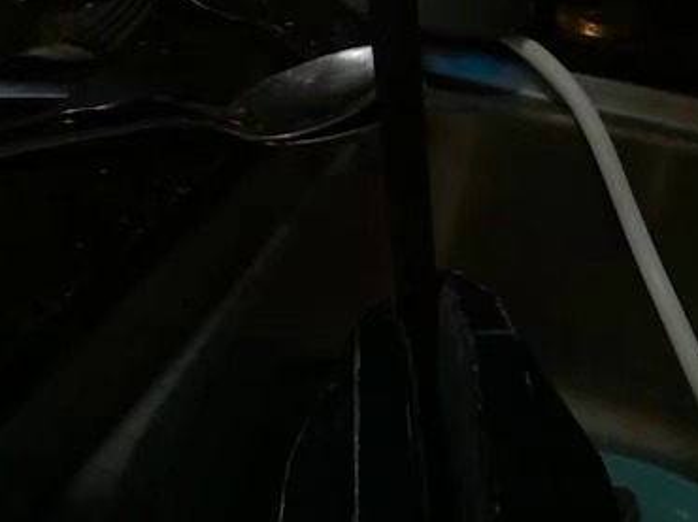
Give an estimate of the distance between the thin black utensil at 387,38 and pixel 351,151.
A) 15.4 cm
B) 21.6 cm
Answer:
B
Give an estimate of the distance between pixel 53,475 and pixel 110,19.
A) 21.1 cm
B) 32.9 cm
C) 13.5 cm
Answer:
A
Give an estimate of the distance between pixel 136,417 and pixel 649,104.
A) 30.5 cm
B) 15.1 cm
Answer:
A
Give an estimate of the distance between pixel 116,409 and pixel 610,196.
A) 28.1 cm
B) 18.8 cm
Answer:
A
